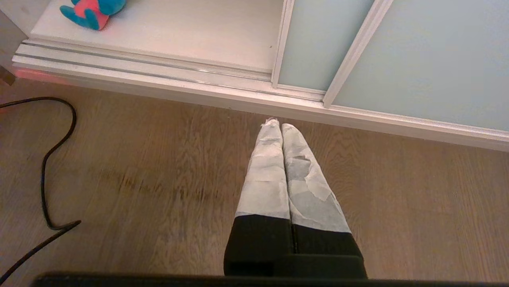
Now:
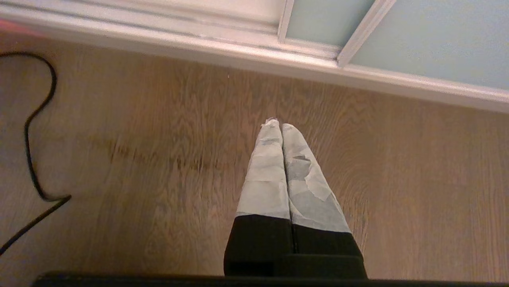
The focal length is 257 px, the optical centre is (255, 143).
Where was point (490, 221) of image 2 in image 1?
[478, 247]
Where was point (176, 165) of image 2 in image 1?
[179, 195]
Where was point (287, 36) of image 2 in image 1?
[279, 82]
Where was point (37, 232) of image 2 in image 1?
[40, 261]
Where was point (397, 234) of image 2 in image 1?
[390, 261]
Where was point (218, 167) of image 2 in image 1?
[218, 197]
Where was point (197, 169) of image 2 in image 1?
[198, 199]
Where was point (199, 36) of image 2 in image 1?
[203, 82]
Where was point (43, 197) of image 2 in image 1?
[51, 226]
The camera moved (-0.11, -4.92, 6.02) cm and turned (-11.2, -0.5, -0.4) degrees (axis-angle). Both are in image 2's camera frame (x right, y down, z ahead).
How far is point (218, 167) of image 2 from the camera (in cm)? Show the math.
Same point in image 1: (218, 197)
Lens distortion: small
With the camera's turn undone = (218, 197) rotated by (11.2, 0.5, 0.4) degrees = (221, 146)
Parallax in y = 146 - 167 = -21 px
Pixels from centre = 146 - 143 = 3 px
Depth = (focal length · move down - pixels from centre · move ahead) / parallax = (257 · (-4.92) - 3 · 6.02) / (-21) = (-1264.44 - 18.06) / (-21) = -1282.5 / (-21) = 61.1 cm
